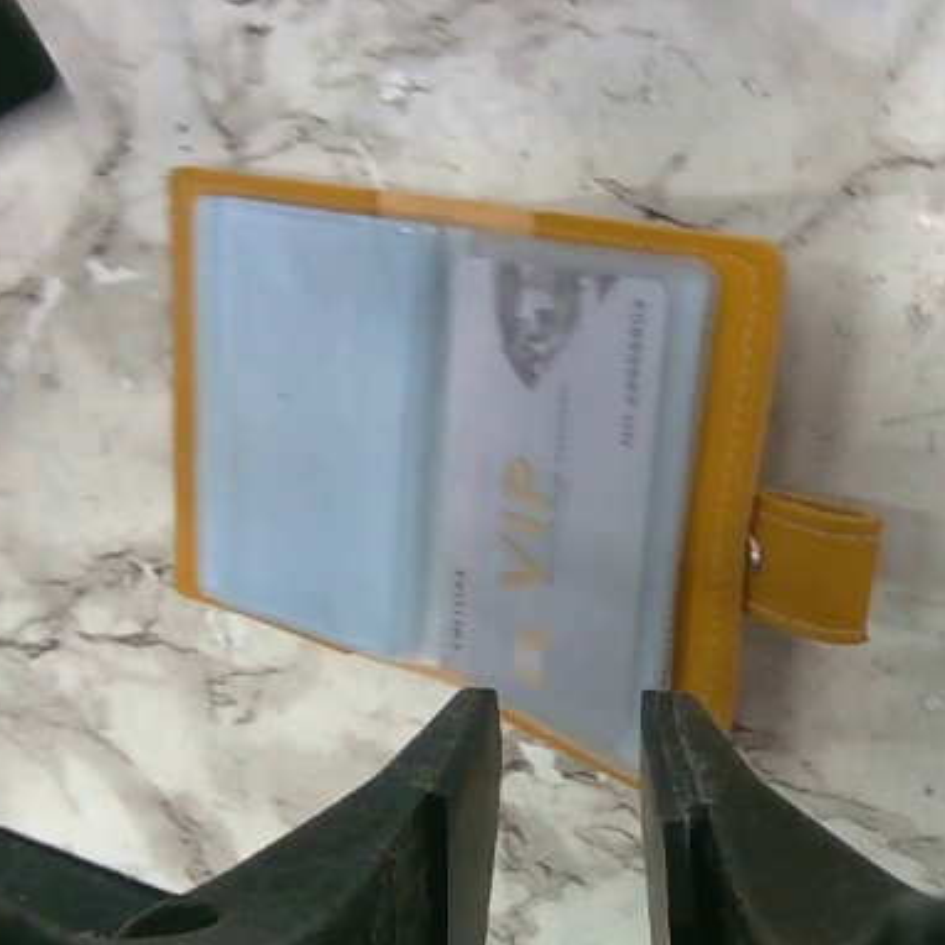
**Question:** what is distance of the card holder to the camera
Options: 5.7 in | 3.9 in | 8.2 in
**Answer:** 8.2 in

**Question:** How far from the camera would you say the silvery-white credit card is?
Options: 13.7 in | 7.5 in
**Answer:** 7.5 in

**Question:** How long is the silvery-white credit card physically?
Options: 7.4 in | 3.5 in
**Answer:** 3.5 in

